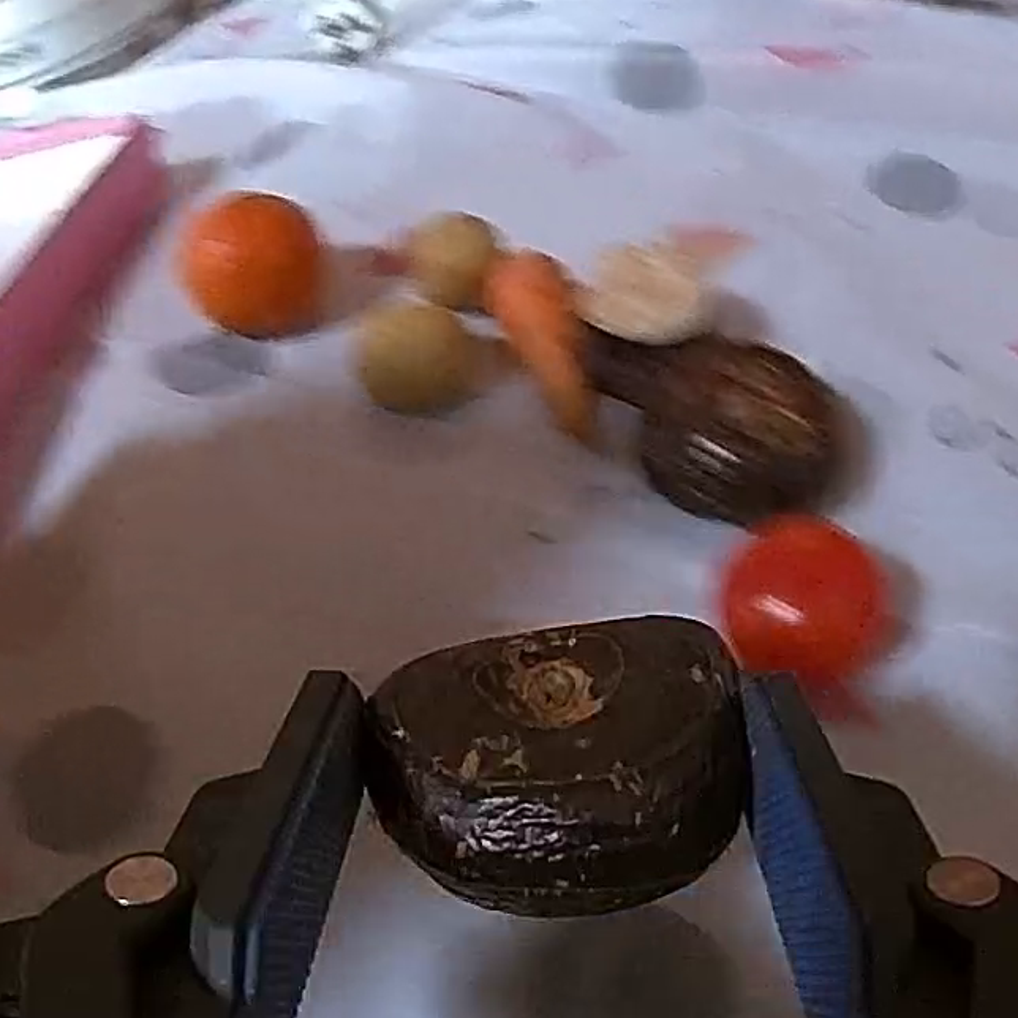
In the real world, how wide is the small tan fruit at (414, 353)?
1.1 in
Work out how far the dark brown fruit at (555, 767) is from the camera's viewpoint.
4.0 in
Please estimate how far the small tan fruit at (414, 353) lies from the carrot at (530, 290).
1.3 in
For this image, determine the depth of the small tan fruit at (414, 353).
8.5 in
